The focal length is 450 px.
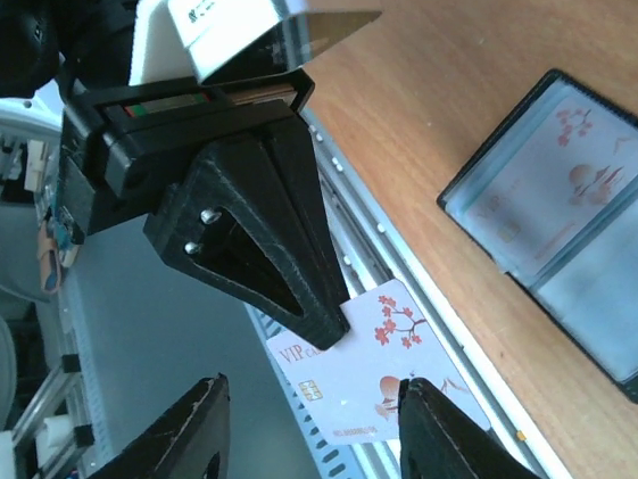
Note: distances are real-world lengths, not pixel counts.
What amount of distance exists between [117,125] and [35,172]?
3.057 ft

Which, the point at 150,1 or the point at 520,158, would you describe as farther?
the point at 520,158

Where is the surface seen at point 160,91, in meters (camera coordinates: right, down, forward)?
(-0.050, -0.047, 0.140)

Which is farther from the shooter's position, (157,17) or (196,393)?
(157,17)

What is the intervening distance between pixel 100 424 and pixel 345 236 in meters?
0.495

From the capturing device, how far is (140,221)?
587mm

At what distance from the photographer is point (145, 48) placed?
130 millimetres

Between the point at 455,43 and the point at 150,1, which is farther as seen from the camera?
the point at 455,43

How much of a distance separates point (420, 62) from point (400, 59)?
1.8cm

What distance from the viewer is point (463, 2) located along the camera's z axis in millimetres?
304

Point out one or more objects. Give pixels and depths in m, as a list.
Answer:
- card holder [576, 216]: 0.237 m

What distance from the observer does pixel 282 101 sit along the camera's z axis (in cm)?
16.9

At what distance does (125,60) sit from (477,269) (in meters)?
0.224

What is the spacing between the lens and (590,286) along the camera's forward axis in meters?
0.230

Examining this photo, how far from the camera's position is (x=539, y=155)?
0.249 meters

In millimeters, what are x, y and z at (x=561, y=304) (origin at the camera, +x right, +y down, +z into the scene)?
(129, 35, 239)

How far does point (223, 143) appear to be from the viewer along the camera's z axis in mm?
141

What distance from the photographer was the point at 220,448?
93mm
